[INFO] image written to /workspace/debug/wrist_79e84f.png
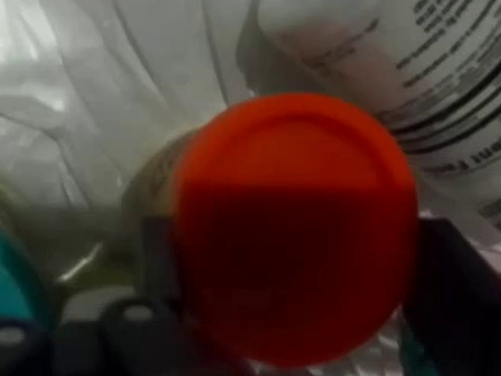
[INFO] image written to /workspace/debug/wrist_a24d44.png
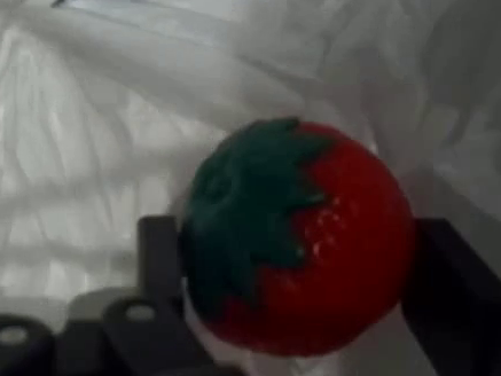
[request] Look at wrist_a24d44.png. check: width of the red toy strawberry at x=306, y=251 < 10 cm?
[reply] yes
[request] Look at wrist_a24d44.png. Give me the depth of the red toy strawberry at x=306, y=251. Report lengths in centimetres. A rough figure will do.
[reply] 15 cm
